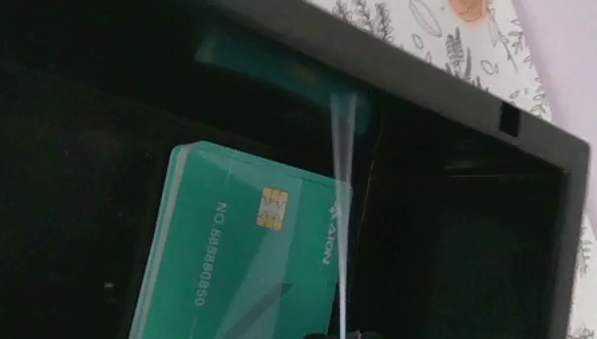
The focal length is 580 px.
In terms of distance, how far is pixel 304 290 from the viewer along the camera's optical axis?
16.5cm

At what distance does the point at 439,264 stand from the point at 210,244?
63 mm

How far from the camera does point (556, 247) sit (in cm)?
13.6

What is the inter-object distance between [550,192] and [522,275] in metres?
0.022

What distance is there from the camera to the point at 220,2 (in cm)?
9.1

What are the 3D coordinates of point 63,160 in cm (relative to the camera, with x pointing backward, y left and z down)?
(-15.1, 6.0, -0.2)

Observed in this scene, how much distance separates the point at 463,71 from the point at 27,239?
0.567 feet

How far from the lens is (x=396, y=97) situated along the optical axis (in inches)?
4.40

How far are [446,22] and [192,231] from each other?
14.1 centimetres

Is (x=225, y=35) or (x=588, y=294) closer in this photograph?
(x=225, y=35)

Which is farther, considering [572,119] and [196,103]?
[572,119]

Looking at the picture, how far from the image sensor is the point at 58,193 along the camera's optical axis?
0.150m

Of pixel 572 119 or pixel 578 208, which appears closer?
pixel 578 208

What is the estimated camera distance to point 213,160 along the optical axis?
0.153 meters

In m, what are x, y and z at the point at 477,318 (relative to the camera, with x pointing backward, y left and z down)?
(-0.147, -0.046, 0.038)

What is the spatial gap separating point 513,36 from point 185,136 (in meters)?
0.164

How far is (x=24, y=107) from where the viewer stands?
146 mm

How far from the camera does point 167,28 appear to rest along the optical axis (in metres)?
0.102

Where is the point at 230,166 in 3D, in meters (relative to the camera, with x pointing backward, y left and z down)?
(-0.155, 0.018, -0.001)

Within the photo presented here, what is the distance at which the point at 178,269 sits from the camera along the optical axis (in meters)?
0.148

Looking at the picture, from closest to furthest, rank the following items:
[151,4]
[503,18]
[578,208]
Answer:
[151,4]
[578,208]
[503,18]

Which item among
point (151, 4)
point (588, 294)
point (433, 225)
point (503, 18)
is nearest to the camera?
point (151, 4)

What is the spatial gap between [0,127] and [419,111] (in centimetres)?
10.0
